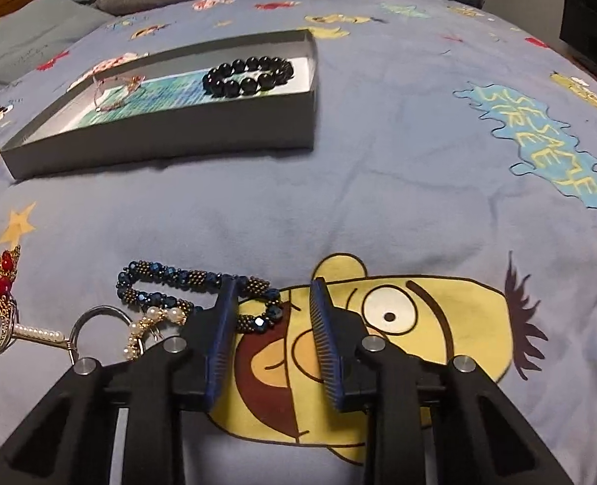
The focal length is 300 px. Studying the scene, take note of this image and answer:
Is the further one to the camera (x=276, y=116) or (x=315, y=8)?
(x=315, y=8)

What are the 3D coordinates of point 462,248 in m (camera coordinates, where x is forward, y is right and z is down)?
(0.120, 0.073, 0.004)

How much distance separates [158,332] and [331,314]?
0.08m

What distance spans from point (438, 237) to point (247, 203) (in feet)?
0.30

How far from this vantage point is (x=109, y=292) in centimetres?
12.8

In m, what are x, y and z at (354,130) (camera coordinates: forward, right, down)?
(0.189, 0.038, -0.074)

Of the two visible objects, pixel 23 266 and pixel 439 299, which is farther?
pixel 23 266

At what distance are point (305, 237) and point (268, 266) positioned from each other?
2.1cm

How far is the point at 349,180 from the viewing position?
0.15 m

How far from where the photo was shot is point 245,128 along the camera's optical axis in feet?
0.53

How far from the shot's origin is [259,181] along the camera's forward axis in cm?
15.8

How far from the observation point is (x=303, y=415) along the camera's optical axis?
0.10 meters

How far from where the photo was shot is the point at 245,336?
0.380 ft

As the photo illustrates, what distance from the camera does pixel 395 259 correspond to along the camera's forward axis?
0.406ft

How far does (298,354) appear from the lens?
11.0 cm

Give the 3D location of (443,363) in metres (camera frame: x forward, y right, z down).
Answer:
(0.100, 0.056, 0.047)

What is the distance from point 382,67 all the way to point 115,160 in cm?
26.9

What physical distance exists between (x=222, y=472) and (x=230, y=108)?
6.84 inches

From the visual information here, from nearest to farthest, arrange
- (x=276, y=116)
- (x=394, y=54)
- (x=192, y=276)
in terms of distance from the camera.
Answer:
(x=192, y=276)
(x=276, y=116)
(x=394, y=54)

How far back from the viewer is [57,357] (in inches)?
4.46

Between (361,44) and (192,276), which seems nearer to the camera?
(192,276)

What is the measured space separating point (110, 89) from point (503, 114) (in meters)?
0.45

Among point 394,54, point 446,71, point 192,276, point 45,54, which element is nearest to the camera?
point 192,276
